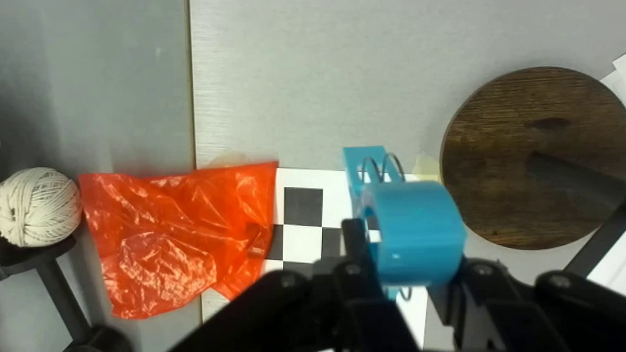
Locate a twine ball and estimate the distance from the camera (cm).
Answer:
(36, 206), 42.1 cm

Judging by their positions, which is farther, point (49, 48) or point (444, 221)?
point (49, 48)

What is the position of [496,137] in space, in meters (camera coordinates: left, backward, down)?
(-0.166, -0.414, -0.034)

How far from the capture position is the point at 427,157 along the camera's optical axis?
44.2 cm

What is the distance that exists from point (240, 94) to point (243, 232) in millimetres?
140

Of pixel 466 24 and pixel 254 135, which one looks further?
pixel 254 135

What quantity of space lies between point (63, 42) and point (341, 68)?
0.926 feet

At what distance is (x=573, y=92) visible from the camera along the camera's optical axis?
404 millimetres

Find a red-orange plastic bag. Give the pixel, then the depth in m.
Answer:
(168, 235), 0.460 m

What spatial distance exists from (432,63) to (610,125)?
16.4 cm

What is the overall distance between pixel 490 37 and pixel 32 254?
479 mm

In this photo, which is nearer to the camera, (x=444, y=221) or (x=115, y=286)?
(x=444, y=221)

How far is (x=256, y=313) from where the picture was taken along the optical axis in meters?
0.106

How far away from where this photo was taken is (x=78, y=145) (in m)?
0.477

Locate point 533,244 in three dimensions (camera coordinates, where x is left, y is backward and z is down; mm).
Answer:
(-207, -427, 65)

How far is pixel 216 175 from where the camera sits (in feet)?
1.473

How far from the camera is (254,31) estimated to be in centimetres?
44.0

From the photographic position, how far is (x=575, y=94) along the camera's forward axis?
0.404m

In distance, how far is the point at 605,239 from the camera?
0.805 ft
